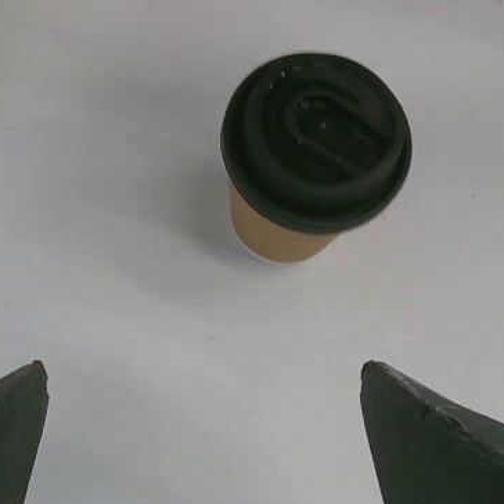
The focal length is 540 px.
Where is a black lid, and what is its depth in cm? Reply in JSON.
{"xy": [316, 129], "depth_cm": 24.3}
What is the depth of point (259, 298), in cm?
32.9
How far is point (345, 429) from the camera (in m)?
0.311
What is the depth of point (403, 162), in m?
0.250
